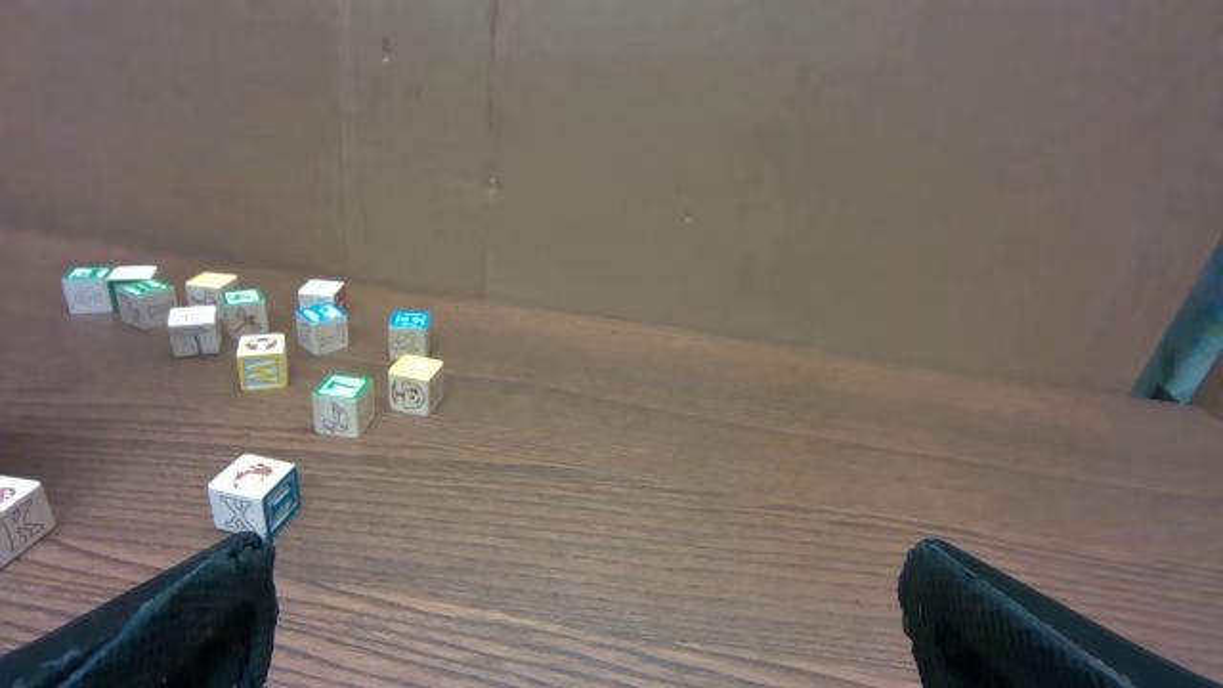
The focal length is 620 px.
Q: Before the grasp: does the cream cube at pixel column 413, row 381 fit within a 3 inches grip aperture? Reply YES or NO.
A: YES.
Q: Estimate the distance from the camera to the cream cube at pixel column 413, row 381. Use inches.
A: 17.1
